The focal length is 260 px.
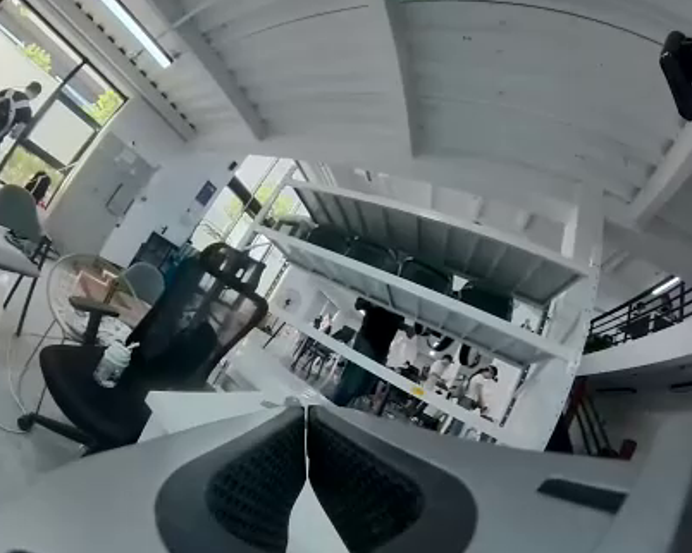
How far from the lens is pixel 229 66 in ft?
7.83

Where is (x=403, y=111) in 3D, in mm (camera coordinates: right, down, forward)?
(502, -1359, 1960)

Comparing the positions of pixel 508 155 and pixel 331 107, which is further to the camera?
pixel 331 107

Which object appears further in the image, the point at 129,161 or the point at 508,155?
the point at 129,161

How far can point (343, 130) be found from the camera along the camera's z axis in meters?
2.77

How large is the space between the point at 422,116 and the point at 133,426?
9.538 feet

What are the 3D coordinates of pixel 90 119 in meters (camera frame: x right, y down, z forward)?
(-4.107, -2.688, 2.718)

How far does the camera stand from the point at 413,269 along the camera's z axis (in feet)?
4.96

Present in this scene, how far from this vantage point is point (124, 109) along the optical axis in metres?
2.92

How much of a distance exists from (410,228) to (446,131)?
47.15 inches

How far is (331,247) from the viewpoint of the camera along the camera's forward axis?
175.7cm

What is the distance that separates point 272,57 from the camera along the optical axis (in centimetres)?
213.1

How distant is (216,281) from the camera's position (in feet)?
3.78

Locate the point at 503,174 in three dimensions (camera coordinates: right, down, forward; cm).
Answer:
(143.0, -90.8, 213.6)

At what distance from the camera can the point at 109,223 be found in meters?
3.25

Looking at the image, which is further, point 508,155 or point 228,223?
point 228,223

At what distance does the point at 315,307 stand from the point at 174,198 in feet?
17.22

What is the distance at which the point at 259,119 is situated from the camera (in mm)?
3150

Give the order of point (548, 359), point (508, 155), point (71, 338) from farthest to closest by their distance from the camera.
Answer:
point (508, 155) → point (548, 359) → point (71, 338)

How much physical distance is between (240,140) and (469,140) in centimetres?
327.7

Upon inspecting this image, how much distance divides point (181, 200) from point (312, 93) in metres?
3.63

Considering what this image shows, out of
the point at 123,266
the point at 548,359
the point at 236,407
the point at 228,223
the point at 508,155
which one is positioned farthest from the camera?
the point at 228,223

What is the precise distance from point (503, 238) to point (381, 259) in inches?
27.54
